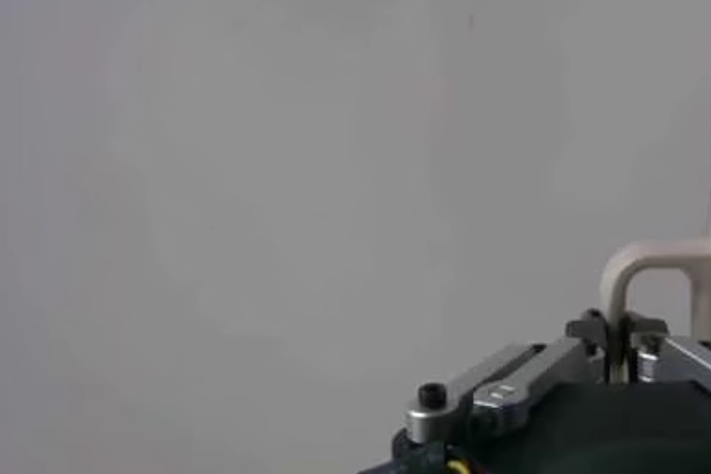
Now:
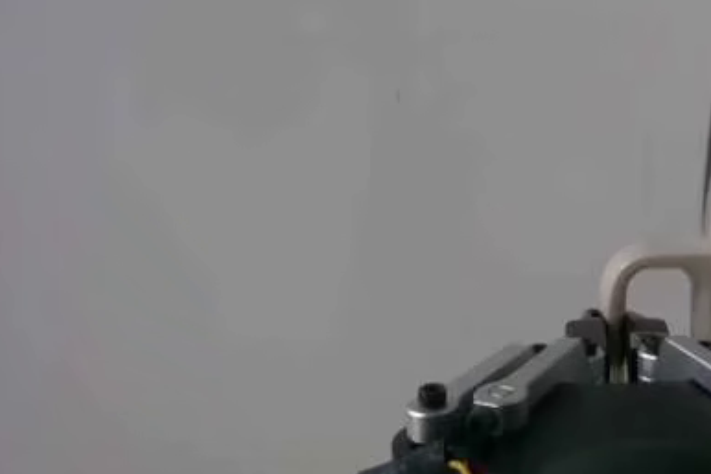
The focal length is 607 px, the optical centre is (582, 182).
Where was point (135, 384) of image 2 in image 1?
[186, 280]
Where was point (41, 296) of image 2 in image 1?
[101, 185]
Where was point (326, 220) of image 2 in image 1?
[390, 135]
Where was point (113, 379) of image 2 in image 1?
[165, 273]
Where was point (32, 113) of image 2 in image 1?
[106, 4]
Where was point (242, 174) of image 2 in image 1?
[309, 82]
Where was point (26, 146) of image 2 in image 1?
[98, 36]
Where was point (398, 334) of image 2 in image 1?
[450, 253]
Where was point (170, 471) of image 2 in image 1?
[214, 368]
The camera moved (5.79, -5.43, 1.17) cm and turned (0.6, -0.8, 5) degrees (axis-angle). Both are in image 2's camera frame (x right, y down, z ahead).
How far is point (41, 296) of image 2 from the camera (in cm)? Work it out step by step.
In image 1: (101, 185)
Lens distortion: too large to triangulate
Depth by eye ≈ 53.0 cm
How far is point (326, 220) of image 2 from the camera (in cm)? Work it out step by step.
In image 1: (390, 135)
Lens distortion: small
Corrected for the turn = (390, 135) rotated by (-0.6, 0.8, -5) degrees = (396, 158)
Parallax in x = 396 − 326 = 70 px
Pixels from centre = 396 − 582 = -186 px
Depth = (focal length × move right − pixels from centre × move ahead) / parallax = (607 × 5.79 − (-186) × 1.17) / 70 = (3514.53 − (-217.62)) / 70 = 3732.15 / 70 = 53.3 cm
